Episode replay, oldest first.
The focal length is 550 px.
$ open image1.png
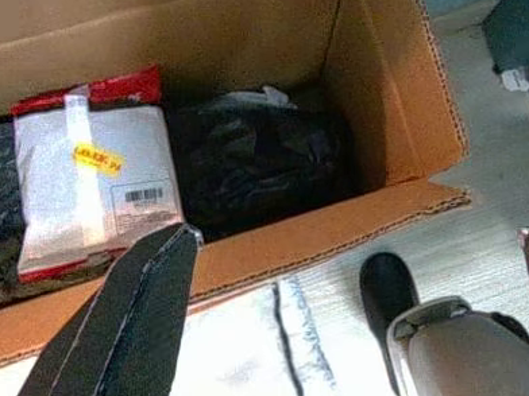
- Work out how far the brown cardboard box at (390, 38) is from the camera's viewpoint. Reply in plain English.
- The distance from the camera to the brown cardboard box at (390, 38) is 38.2 centimeters.
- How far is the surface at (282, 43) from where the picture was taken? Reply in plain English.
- The photo places the surface at (282, 43) at a depth of 53.7 centimeters.
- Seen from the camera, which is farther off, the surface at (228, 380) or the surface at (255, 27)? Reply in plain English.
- In terms of distance to the camera, between the surface at (228, 380) and the surface at (255, 27) the larger belongs to the surface at (228, 380).
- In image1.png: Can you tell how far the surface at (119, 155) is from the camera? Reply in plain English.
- The surface at (119, 155) lies at roughly 50.3 centimeters from the camera.
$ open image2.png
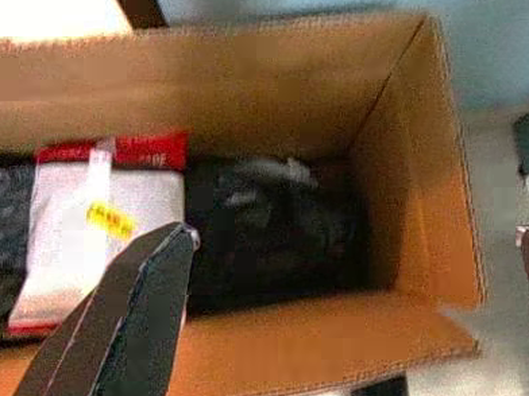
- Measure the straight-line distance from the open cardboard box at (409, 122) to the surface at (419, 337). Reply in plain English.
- The real-world distance between the open cardboard box at (409, 122) and the surface at (419, 337) is approximately 15.8 centimeters.
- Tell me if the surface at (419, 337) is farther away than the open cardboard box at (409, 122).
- no
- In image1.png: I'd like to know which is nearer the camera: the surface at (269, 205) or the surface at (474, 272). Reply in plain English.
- Of the surface at (269, 205) and the surface at (474, 272), the camera is closer to the surface at (269, 205).
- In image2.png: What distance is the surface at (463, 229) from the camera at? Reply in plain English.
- The surface at (463, 229) is at a depth of 32.9 centimeters.
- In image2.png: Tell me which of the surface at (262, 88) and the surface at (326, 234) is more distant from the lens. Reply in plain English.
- Between the surface at (262, 88) and the surface at (326, 234), the greater distance from the camera belongs to the surface at (326, 234).
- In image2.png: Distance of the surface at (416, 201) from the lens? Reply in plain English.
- Measured from the camera, the surface at (416, 201) is 40.6 centimeters away.
